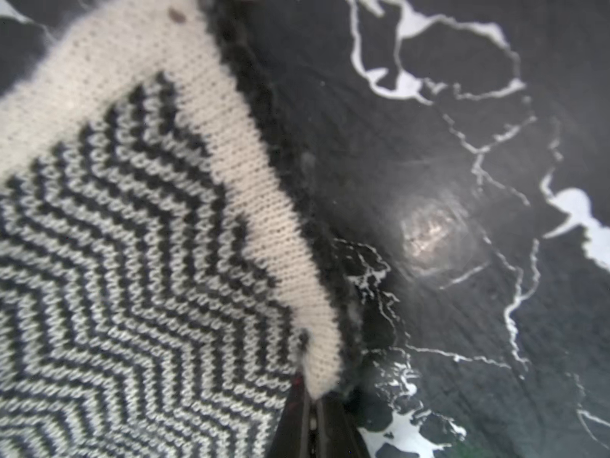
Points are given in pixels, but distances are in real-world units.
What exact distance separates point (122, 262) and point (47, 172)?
3.0 cm

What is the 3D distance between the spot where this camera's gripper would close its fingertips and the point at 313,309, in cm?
3.1

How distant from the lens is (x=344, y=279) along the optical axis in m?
0.08

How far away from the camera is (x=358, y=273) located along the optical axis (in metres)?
0.08

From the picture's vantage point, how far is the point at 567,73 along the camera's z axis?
0.194ft

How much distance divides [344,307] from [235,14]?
8.0 centimetres

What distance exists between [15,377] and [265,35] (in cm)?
14.0

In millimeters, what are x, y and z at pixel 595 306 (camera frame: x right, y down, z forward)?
(91, 22, 75)

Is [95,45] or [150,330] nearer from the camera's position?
[95,45]

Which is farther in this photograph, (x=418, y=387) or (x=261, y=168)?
(x=418, y=387)

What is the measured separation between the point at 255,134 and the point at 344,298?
0.172 ft

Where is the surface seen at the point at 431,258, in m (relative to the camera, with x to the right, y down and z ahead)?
(0.039, 0.009, 0.077)

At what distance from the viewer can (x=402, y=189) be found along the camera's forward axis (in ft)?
0.23

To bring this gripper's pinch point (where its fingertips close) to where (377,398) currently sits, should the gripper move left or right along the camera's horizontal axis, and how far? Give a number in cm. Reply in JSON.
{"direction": "right", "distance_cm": 2.3}

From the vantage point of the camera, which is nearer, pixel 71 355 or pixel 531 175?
pixel 531 175

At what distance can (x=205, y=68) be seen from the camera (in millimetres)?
66

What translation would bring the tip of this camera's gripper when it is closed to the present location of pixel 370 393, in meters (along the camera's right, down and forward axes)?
(0.020, 0.006, 0.001)

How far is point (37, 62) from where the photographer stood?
2.82 inches

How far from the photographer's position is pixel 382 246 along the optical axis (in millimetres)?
77

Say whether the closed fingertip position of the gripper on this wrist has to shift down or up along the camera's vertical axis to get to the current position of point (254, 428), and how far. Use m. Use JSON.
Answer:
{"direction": "down", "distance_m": 0.021}

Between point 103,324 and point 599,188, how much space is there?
15.5cm

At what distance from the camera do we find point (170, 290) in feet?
0.28

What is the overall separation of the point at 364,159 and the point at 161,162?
5.6cm

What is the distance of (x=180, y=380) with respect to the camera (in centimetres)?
9.6

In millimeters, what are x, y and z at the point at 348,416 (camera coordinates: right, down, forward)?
(12, 47, 67)
